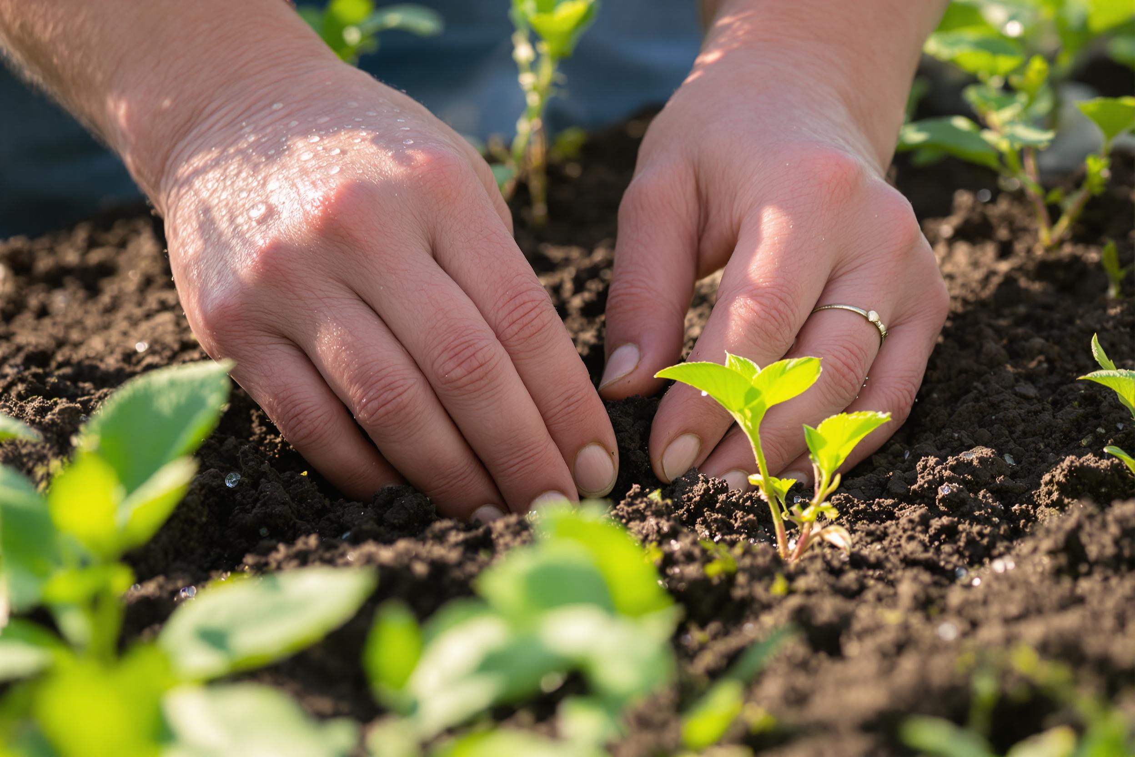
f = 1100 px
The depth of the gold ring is thirteen inches.
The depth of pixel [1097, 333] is fourteen inches.
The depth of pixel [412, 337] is twelve inches.
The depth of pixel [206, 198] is thirteen inches.
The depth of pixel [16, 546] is seven inches.
